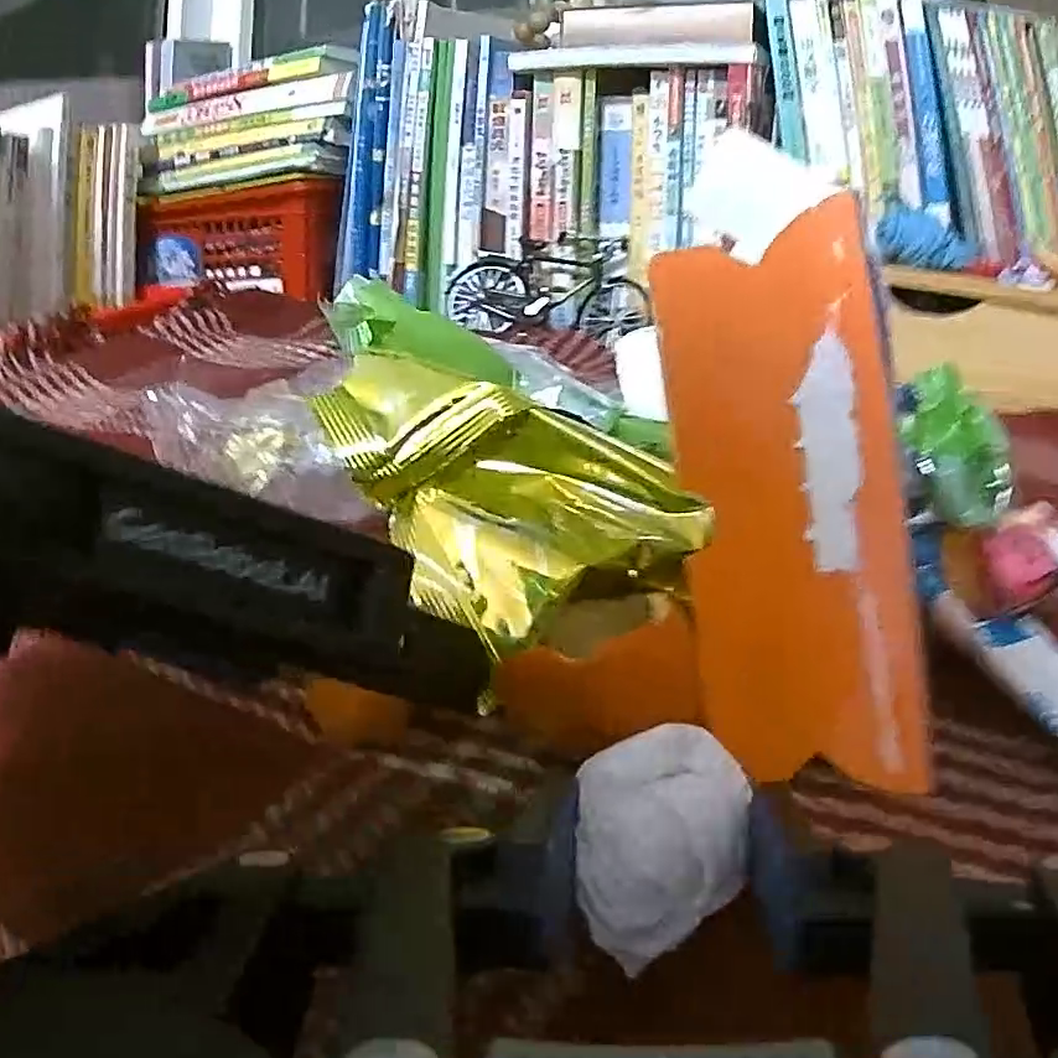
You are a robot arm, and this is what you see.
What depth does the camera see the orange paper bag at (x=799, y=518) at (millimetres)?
202 millimetres
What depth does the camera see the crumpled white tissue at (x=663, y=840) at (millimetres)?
118 millimetres
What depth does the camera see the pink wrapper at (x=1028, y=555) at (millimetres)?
274 millimetres
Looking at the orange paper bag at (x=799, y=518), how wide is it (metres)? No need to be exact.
0.04 metres
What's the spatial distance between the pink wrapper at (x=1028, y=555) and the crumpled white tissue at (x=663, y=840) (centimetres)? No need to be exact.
20 centimetres
